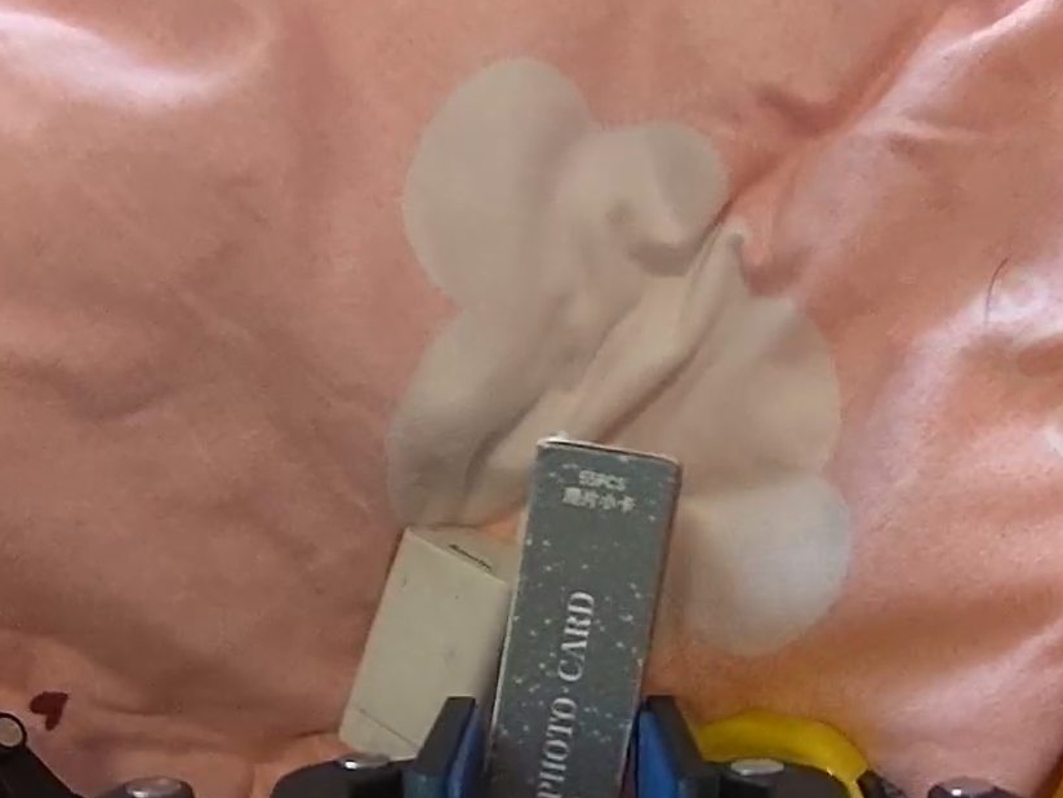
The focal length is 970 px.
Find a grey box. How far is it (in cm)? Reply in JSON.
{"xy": [568, 694], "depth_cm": 14.0}
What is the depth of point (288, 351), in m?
0.200
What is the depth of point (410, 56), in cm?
20.4
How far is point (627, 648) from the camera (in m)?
0.141
